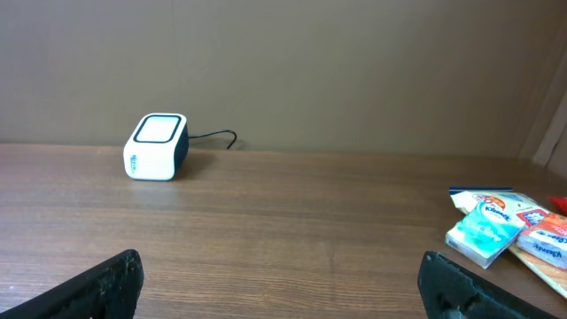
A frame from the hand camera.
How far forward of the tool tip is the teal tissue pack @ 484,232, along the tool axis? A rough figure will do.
21 cm.
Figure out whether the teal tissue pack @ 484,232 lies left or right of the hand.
Right.
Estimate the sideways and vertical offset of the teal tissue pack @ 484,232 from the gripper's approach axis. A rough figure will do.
25 cm to the right; 16 cm down.
